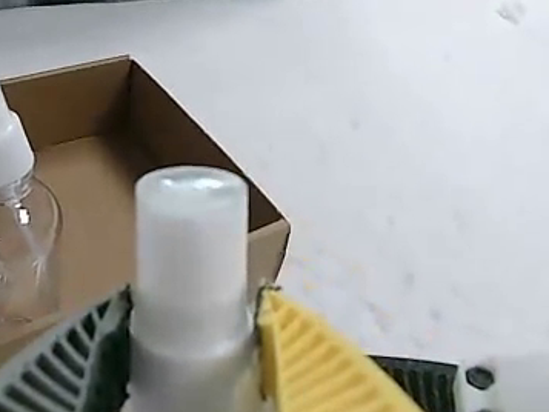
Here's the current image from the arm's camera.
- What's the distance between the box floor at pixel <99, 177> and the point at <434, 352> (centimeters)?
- About 22.4 centimeters.
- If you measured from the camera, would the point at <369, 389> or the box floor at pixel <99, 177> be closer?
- Going with the point at <369, 389>.
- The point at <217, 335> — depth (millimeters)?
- Somewhere near 117 millimeters.
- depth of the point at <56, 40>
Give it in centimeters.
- 53.9 centimeters or so.
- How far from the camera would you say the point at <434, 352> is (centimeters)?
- Estimated at 39.3 centimeters.
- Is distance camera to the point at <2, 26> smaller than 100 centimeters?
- Yes.
